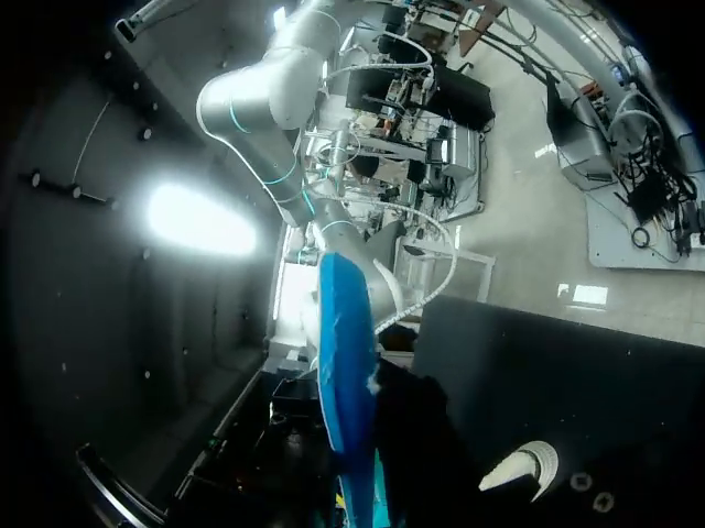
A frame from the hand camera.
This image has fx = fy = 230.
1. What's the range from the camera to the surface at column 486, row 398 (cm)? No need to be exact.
Somewhere near 34 cm.
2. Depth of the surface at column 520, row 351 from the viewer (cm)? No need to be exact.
Around 29 cm.
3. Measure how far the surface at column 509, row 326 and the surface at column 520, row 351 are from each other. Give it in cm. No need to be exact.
About 6 cm apart.
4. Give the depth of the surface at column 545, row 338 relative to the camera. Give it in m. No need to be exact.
The depth is 0.24 m.
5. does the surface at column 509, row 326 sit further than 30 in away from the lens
no
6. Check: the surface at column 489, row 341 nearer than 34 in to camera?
yes
